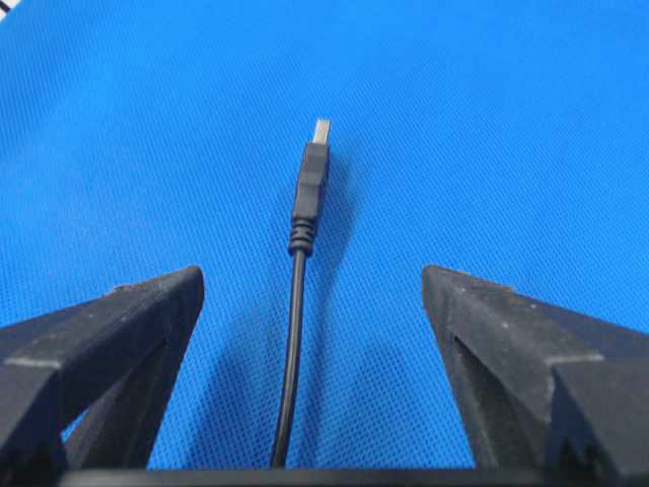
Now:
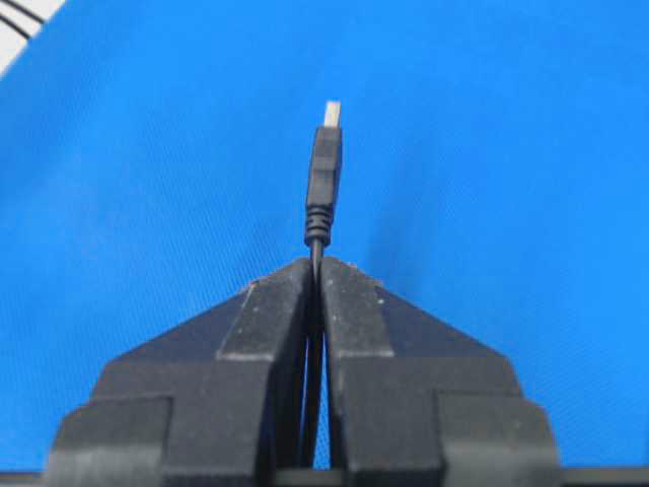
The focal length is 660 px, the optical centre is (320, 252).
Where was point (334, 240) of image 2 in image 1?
hidden
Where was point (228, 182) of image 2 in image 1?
[206, 151]
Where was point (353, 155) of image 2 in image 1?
[338, 123]
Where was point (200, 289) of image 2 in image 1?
[174, 261]
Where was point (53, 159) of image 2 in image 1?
[20, 132]
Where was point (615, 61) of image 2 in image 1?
[611, 26]
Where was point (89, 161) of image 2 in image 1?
[58, 134]
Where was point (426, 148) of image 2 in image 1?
[416, 115]
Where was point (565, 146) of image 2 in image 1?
[562, 110]
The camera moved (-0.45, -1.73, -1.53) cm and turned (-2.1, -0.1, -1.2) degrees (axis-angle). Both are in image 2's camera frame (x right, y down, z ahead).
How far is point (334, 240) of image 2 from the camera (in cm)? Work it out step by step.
In image 1: hidden, so can't triangulate
Depth ≈ 22.0 cm
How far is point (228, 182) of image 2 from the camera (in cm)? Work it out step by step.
In image 1: (206, 151)
Lens distortion: small
Corrected for the turn = (206, 151) rotated by (2.1, 0.1, 1.2) degrees = (209, 124)
Parallax in y = 124 − 182 = -58 px
Pixels from centre = 124 − 252 = -128 px
Depth = (focal length × move down − pixels from centre × move ahead) / parallax = (660 × (-1.73) − (-128) × (-1.53)) / (-58) = (-1141.8 − 195.84) / (-58) = -1337.64 / (-58) = 23.1 cm
